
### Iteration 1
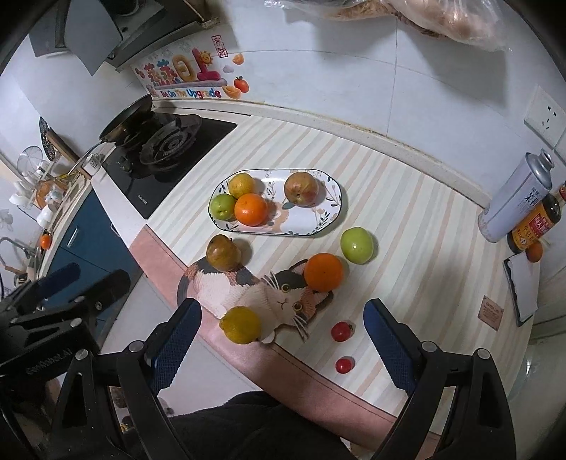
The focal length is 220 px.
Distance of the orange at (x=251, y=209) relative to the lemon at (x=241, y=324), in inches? approximately 8.1 in
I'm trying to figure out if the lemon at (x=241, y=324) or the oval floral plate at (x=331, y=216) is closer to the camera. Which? the lemon
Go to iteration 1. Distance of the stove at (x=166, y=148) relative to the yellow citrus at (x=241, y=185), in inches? approximately 16.6 in

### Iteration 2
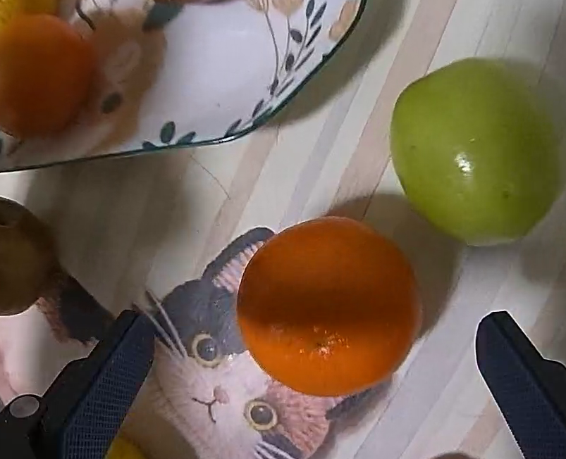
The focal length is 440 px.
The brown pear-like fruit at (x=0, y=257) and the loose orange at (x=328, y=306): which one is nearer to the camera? the loose orange

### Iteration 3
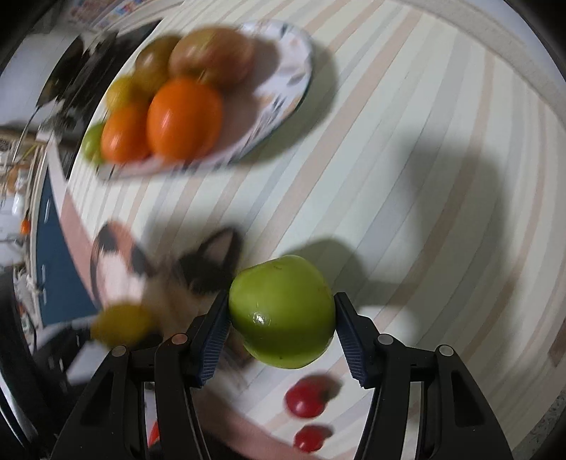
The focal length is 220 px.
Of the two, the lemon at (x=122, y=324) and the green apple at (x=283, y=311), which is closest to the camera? the green apple
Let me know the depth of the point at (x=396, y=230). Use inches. approximately 4.8 in
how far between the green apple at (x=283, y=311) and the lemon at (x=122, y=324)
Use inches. approximately 6.0 in

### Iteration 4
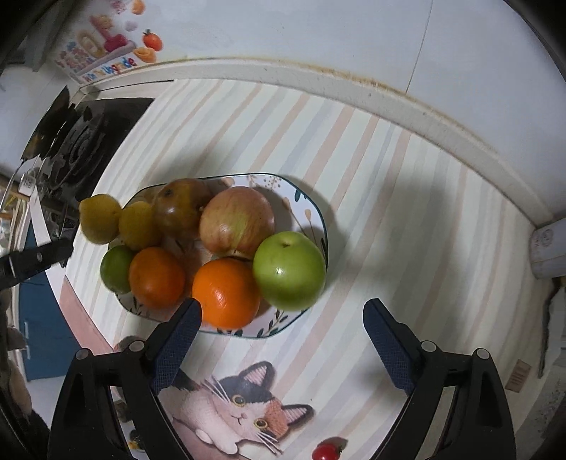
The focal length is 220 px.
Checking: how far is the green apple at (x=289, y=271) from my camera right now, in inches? approximately 5.8 in
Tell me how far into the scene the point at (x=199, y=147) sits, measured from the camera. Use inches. approximately 10.6 in
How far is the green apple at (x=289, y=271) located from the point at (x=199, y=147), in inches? approximately 9.0 in
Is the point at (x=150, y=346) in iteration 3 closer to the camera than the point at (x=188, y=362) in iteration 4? yep
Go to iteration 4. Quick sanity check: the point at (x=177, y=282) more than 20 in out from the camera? nope

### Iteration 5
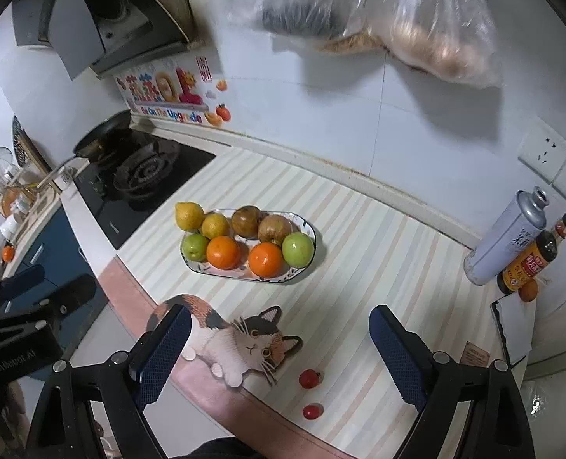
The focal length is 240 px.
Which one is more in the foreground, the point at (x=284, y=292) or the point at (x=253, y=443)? the point at (x=253, y=443)
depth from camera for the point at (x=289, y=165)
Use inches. approximately 24.7 in
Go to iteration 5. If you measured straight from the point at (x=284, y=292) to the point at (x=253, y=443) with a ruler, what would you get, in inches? approximately 11.1 in

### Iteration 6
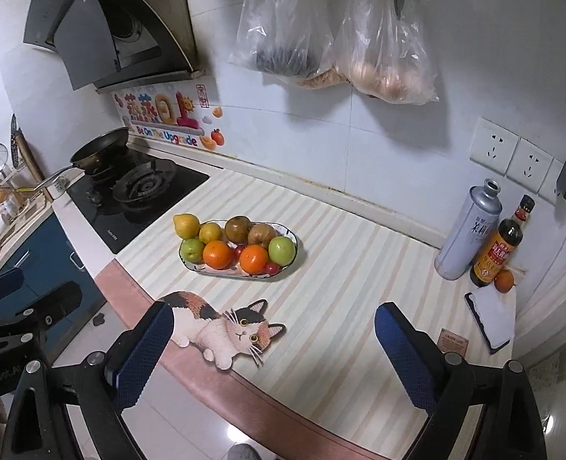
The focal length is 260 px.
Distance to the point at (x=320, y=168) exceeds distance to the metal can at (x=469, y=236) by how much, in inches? approximately 9.6 in
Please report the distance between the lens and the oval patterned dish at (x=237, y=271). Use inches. approximately 21.5 in
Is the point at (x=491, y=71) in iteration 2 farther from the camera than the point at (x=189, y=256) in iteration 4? nope
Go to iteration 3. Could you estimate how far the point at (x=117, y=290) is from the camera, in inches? approximately 8.0 in
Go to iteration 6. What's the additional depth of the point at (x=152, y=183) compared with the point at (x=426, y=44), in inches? approximately 21.5 in
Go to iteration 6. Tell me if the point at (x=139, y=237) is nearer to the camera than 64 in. yep
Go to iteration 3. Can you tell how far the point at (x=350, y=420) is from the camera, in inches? approximately 5.1 in
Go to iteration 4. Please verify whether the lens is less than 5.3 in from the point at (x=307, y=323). nope
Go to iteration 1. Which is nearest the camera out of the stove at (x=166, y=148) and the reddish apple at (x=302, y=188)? the reddish apple
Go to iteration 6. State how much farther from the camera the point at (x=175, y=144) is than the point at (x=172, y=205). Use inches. approximately 9.1 in
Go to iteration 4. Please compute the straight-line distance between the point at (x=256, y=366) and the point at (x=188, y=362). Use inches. approximately 3.3 in
